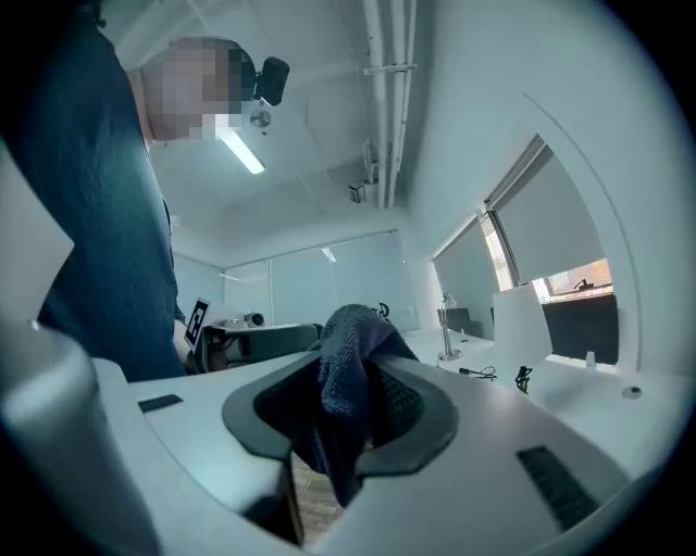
Question: Please determine whether pixel (321, 361) is closer to the camera than pixel (296, 189). Return a boolean.
Answer: True

Question: Please determine whether pixel (439, 189) is closer to the camera than the dark blue cloth at (346, 357). Return a boolean.
Answer: False

Question: Camera-to-pixel (338, 163) range (m)?
Answer: 2.63 meters.

Question: the depth at pixel (213, 279) (m)?
Answer: 2.87 meters.

Question: how far between pixel (321, 361) and the dark blue cloth at (346, 357)
Report lengths in m.
Answer: 0.02 meters.

Question: How far off is pixel (287, 240) from pixel (213, 279) (m)?
Answer: 1.83 meters.

Question: what's the real distance pixel (308, 269) to pixel (338, 163)
Report lengths in m.
Answer: 2.00 meters.

Question: How far off is pixel (287, 240) from whoever took this picture (m)?
Answer: 2.94 meters.

